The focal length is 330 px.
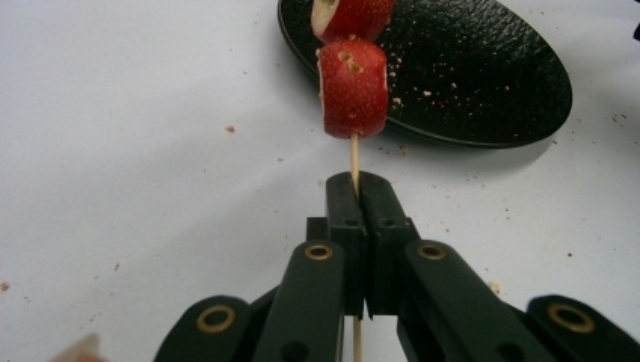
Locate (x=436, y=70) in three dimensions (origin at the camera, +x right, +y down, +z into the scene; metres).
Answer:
(0.082, -0.078, 0.228)

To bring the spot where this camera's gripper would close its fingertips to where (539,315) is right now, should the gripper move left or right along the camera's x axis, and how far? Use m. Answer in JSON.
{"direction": "right", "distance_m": 0.029}

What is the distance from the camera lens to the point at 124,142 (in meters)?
0.158

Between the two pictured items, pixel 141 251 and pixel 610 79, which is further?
pixel 610 79

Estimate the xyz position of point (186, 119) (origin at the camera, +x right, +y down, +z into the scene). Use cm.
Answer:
(-7.1, -3.2, 17.3)

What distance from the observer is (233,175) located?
15.8cm

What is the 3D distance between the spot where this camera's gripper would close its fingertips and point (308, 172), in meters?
0.058

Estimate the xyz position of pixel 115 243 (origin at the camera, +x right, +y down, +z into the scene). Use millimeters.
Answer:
(-82, 25, 131)

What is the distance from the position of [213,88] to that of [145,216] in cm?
8.6

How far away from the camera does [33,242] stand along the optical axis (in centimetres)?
12.5

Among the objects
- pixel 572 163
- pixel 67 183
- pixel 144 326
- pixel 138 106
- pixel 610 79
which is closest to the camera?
pixel 144 326

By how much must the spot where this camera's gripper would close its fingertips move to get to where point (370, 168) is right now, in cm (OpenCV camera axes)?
(1.8, -1.5, 6.4)

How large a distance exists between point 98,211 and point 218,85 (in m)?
0.094

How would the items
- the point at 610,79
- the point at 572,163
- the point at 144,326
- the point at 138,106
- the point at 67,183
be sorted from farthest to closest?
the point at 610,79 > the point at 572,163 > the point at 138,106 > the point at 67,183 > the point at 144,326

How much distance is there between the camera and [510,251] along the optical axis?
0.164 metres

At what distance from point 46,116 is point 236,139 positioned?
0.091m

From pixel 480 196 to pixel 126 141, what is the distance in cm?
18.7

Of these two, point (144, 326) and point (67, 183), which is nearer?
point (144, 326)

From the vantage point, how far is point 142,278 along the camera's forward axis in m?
0.125

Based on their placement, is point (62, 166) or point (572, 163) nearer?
point (62, 166)

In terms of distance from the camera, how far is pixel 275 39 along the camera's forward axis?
227mm

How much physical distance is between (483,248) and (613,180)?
0.123 metres

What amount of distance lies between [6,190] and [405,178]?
0.593ft

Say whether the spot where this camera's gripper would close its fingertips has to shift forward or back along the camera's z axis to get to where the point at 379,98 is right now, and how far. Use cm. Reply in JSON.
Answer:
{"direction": "back", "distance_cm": 1.8}

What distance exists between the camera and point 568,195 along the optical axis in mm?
194

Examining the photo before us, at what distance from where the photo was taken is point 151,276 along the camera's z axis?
0.414ft

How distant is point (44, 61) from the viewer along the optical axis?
0.177 meters
